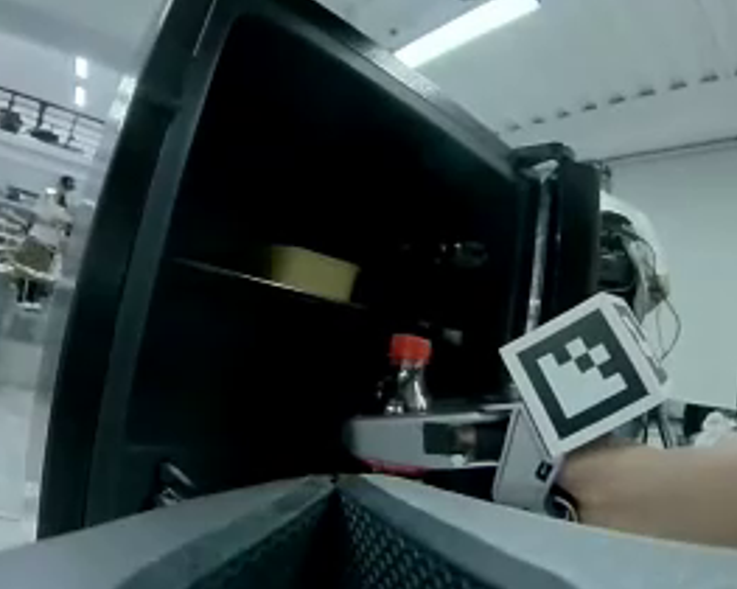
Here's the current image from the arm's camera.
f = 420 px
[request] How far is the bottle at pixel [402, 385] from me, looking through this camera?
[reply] 29.9 cm
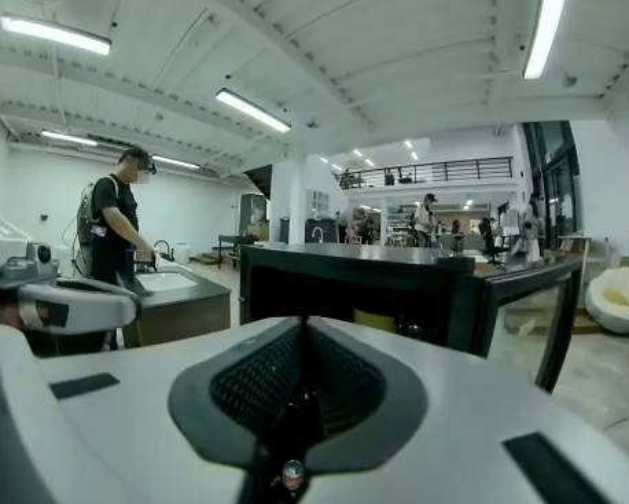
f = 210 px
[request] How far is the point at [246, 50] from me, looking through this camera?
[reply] 164.8 cm
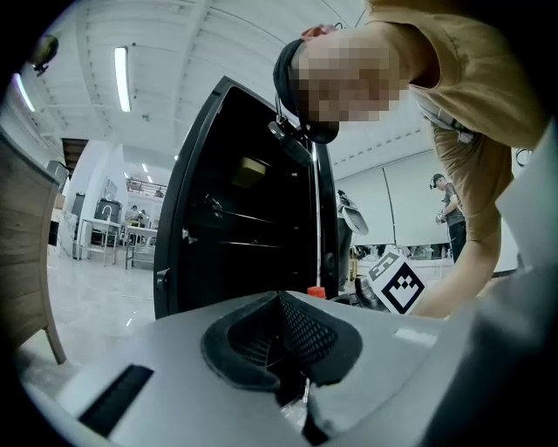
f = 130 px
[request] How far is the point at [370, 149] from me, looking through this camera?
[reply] 288.1 cm
